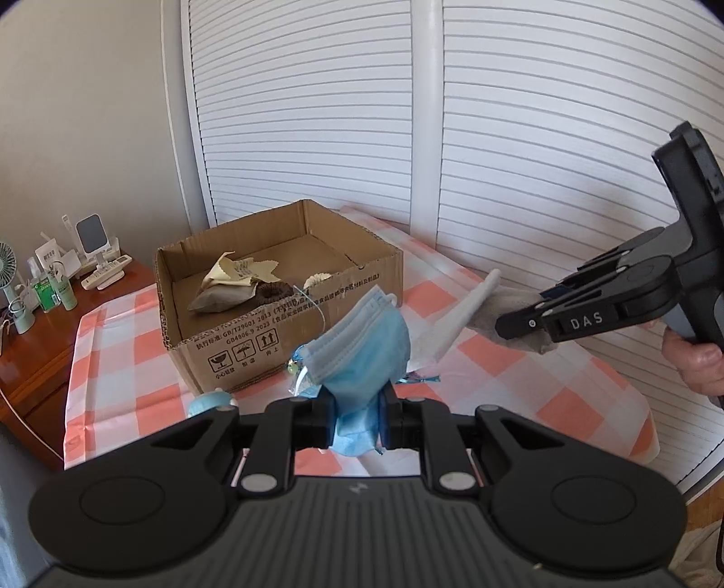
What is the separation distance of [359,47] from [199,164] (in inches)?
26.40

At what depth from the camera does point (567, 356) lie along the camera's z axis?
31.5cm

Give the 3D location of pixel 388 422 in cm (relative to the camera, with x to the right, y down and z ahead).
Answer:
(1.0, 3.7, 10.2)

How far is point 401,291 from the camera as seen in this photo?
379 millimetres

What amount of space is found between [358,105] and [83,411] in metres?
0.631

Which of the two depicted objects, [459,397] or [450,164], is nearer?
[459,397]

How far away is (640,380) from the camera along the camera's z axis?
409 mm

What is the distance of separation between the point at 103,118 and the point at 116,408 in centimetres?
84.3

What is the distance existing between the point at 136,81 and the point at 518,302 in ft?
3.521

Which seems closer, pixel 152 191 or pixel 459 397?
pixel 459 397

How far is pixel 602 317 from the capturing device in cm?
14.1

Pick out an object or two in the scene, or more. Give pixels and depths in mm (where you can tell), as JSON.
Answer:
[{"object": "grey pouch", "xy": [217, 301], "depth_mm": 368}, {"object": "dark hair scrunchie", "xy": [272, 292]}, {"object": "yellowish cloth", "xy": [235, 272], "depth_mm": 414}, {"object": "orange-and-white checked cloth", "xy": [521, 376], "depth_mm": 302}, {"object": "wooden nightstand", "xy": [41, 344]}]

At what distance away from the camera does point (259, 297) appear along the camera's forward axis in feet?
1.238

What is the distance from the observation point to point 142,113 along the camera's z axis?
71.9 cm

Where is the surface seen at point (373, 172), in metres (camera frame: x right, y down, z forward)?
(0.031, -0.248, 0.600)

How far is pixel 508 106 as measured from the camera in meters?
0.370

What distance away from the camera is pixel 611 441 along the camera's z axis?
226 mm

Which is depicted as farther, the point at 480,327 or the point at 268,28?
the point at 268,28
